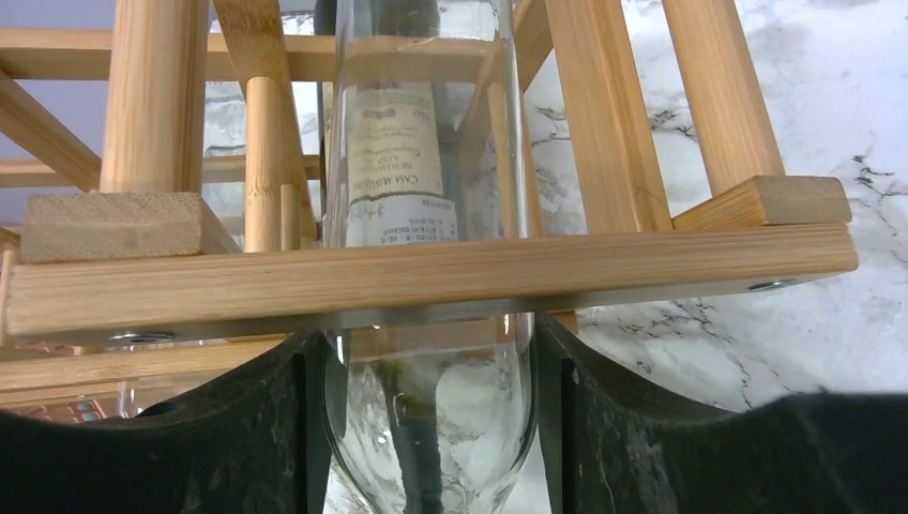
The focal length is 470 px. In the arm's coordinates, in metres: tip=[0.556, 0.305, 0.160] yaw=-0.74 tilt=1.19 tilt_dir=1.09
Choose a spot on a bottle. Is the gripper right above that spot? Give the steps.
Bottle: at (426, 377)
Spot straight below the gripper: (581, 341)
Error right in the picture ≈ 0.022 m, after correcting for the viewing angle (in raw pixels, the point is left of the landing spot)
Error up in the picture ≈ -0.018 m
Picture right, in the arm's axes = (cos(yaw), sin(yaw)) = (cos(-0.74), sin(-0.74)) = (0.738, -0.674)
Picture up, in the arm's axes = (-sin(yaw), cos(yaw)) = (0.674, 0.738)
Move = error right × picture right + error up × picture up = 0.022 × (0.738, -0.674) + (-0.018) × (0.674, 0.738) = (0.004, -0.028) m
Goal = tip + move = (0.556, 0.305) + (0.004, -0.028) = (0.560, 0.277) m
Length of the move = √(0.004² + (-0.028)²) = 0.028 m
Lined up (within 0.02 m)? 0.028 ≥ 0.02, so no
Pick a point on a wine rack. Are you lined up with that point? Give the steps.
Wine rack: at (127, 265)
Spot straight below the gripper: (581, 341)
Error right in the picture ≈ 0.022 m, after correcting for the viewing angle (in raw pixels, the point is left of the landing spot)
Error up in the picture ≈ -0.005 m, after correcting for the viewing angle (in raw pixels, the point is above the landing spot)
Picture right, in the arm's axes = (cos(yaw), sin(yaw)) = (cos(-0.74), sin(-0.74)) = (0.738, -0.674)
Picture up, in the arm's axes = (-sin(yaw), cos(yaw)) = (0.674, 0.738)
Move = error right × picture right + error up × picture up = 0.022 × (0.738, -0.674) + (-0.005) × (0.674, 0.738) = (0.013, -0.019) m
Goal = tip + move = (0.556, 0.305) + (0.013, -0.019) = (0.569, 0.286) m
Length of the move = √(0.013² + (-0.019)²) = 0.023 m
Lined up (within 0.02 m)? 0.023 ≥ 0.02, so no
